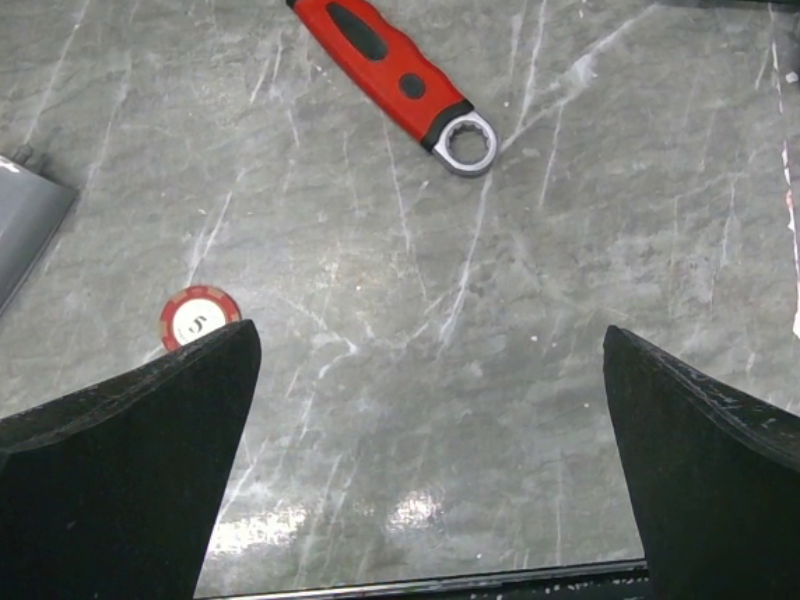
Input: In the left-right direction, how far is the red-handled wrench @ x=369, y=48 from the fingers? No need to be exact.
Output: Left by 4 cm
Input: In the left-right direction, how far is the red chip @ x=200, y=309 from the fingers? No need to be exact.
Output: Left by 12 cm
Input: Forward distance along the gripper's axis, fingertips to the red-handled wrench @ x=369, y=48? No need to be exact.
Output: About 20 cm
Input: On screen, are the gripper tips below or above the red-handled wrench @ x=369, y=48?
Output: Below
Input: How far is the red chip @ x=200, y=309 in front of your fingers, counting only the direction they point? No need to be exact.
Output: About 9 cm
